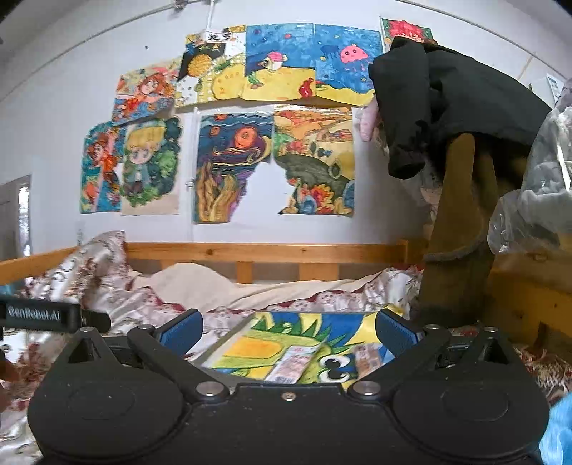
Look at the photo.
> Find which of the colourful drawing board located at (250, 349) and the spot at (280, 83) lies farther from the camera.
The spot at (280, 83)
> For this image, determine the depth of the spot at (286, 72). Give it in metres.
0.775 metres
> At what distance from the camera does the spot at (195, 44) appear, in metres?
0.765 metres
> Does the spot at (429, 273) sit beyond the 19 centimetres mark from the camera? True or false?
True
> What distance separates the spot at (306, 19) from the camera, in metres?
0.748 metres
